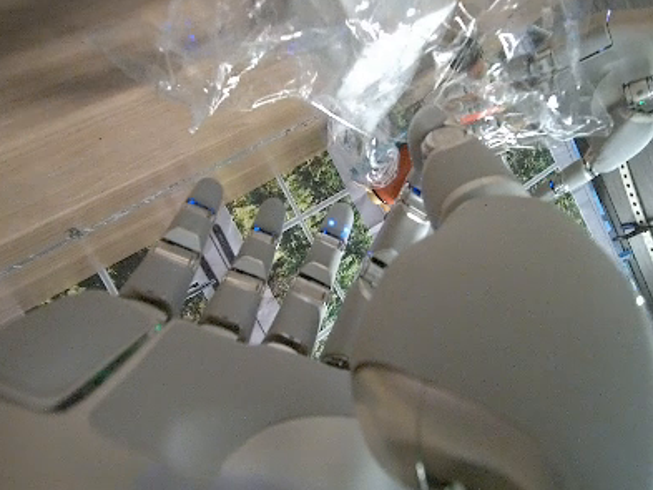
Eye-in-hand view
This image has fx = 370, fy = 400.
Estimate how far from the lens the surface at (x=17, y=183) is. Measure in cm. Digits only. 21.9
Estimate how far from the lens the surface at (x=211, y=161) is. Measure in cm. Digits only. 39.0
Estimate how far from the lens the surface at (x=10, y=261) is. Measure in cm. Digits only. 33.0
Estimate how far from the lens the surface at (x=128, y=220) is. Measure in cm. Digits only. 41.8
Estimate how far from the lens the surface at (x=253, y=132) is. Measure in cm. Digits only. 37.7
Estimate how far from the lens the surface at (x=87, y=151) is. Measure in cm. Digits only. 23.1
